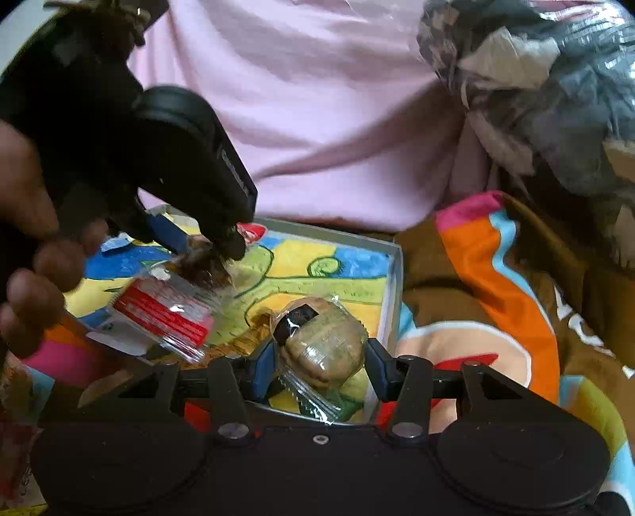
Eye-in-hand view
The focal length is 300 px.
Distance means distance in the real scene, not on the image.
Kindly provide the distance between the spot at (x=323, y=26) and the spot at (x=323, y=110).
Looks like 7.3 inches.
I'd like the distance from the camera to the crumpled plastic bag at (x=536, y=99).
The camera is 8.2 inches from the crumpled plastic bag at (x=536, y=99).
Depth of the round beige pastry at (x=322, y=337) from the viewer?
Around 5.3 inches.
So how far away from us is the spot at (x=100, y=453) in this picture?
That's 1.5 inches.
